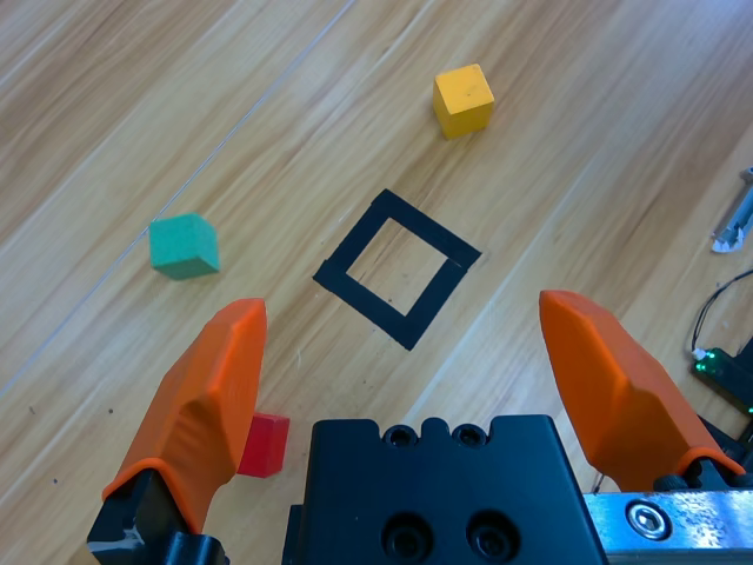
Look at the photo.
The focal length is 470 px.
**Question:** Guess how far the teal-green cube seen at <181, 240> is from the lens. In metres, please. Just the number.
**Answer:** 0.370

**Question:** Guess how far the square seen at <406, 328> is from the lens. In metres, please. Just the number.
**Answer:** 0.377

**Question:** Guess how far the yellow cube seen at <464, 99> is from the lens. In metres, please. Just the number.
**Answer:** 0.382

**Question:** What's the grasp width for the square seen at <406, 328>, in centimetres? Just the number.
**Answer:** 10.0

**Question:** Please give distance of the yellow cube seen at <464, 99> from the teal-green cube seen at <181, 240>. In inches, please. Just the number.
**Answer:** 10.1

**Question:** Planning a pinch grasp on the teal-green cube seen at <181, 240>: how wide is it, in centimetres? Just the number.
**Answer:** 5.6

